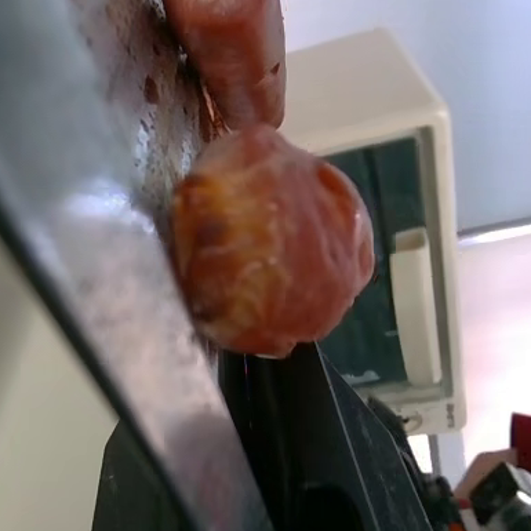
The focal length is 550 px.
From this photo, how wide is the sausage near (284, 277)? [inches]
1.0 inches.
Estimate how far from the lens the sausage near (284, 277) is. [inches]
2.3 inches.
